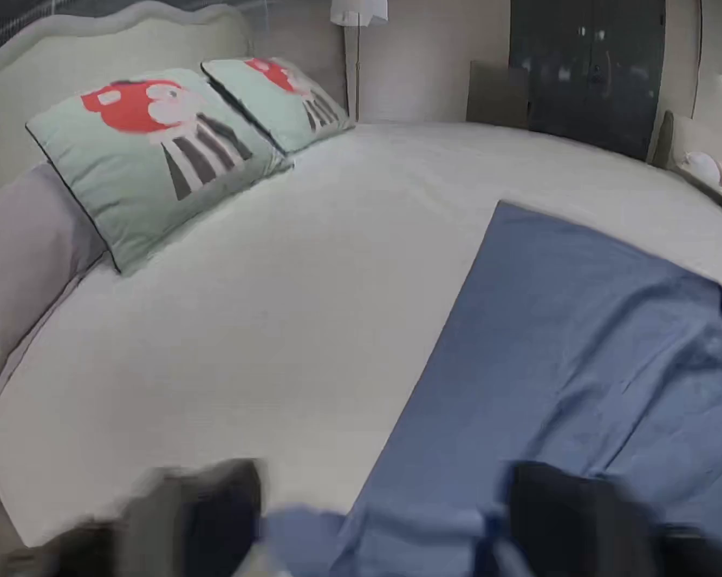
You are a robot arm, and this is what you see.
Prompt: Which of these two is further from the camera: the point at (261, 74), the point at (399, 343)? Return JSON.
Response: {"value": "point at (261, 74)"}

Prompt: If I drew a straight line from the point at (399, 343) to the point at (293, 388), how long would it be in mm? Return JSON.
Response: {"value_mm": 79}

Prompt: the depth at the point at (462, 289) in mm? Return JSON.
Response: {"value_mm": 251}

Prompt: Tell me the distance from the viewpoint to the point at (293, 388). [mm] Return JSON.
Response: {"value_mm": 190}

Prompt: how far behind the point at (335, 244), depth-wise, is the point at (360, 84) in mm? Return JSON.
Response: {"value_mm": 1992}

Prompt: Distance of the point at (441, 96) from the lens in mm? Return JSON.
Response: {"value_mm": 2230}

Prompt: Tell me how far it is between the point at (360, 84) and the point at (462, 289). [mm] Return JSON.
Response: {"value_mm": 2734}

